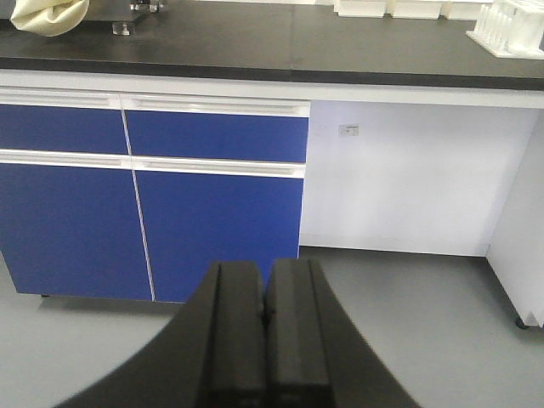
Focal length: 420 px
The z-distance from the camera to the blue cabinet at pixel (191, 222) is 102.6 cm.
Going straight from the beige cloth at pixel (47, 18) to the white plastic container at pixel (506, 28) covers 95.9 cm.
